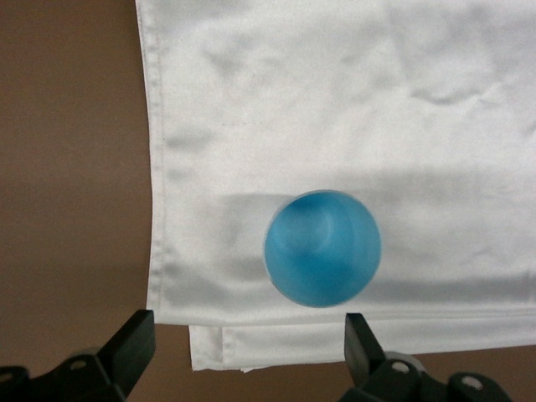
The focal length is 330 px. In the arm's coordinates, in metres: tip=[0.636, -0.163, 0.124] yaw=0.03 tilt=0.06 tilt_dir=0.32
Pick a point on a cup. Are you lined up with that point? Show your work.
Cup: at (323, 249)
Where the gripper would land: (250, 266)
Gap right in the picture ≈ 0.063 m
Gap up in the picture ≈ 0.013 m
Picture right, in the arm's axes = (cos(yaw), sin(yaw)) = (cos(0.03), sin(0.03)) = (1.000, 0.030)
Picture up, in the arm's axes = (-sin(yaw), cos(yaw)) = (-0.030, 1.000)
Move = gap right * picture right + gap up * picture up = 0.063 * (1.000, 0.030) + 0.013 * (-0.030, 1.000) = (0.063, 0.015) m
New position = tip + move = (0.636, -0.163) + (0.063, 0.015) = (0.699, -0.148) m
Distance to move = sqrt(0.063^2 + 0.015^2) = 0.065 m
Lined up (within 0.02 m)? 0.065 >= 0.02, so no
